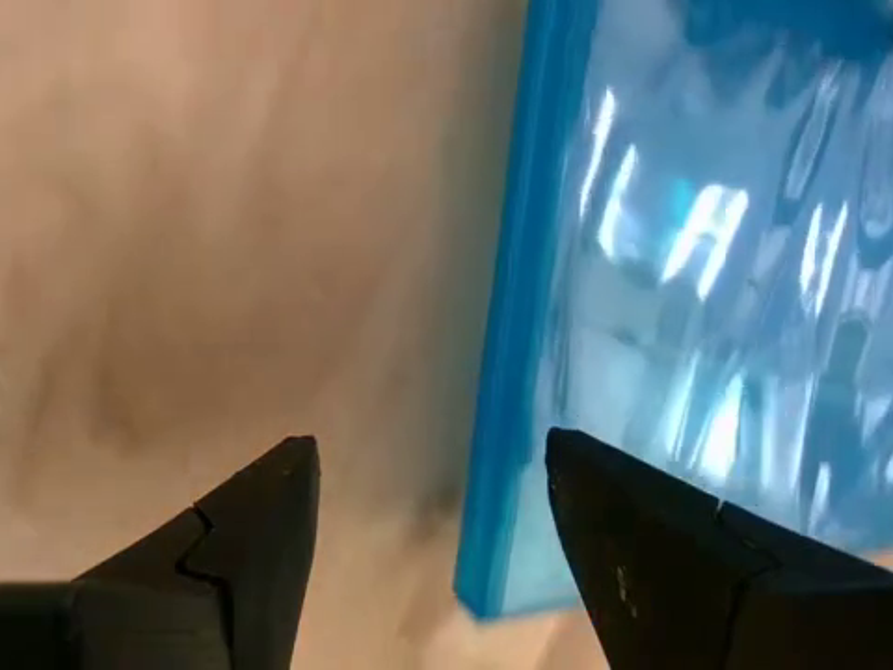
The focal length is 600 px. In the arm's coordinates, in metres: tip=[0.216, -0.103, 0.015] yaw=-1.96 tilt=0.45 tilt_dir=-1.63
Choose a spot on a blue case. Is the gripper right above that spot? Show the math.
Blue case: pixel (726, 319)
Going straight down, the gripper lands at: (375, 408)
Gap right in the image ≈ 0.097 m
Gap up in the image ≈ 0.014 m
Image right, in the arm's axes = (cos(yaw), sin(yaw)) = (cos(-1.96), sin(-1.96)) = (-0.379, -0.925)
Image up, in the arm's axes = (-sin(yaw), cos(yaw)) = (0.925, -0.379)
Move = gap right × image right + gap up × image up = 0.097 × (-0.379, -0.925) + 0.014 × (0.925, -0.379) = (-0.024, -0.095) m
New position = tip + move = (0.216, -0.103) + (-0.024, -0.095) = (0.192, -0.198) m
Distance to move = √((-0.024)² + (-0.095)²) = 0.098 m
Lined up (within 0.02 m)? 0.098 ≥ 0.02, so no
